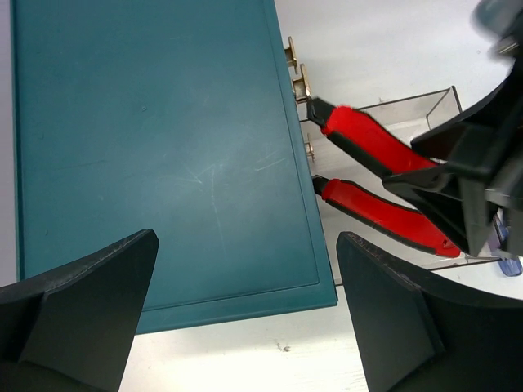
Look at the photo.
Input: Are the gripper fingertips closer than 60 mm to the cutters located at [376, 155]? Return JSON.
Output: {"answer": false}
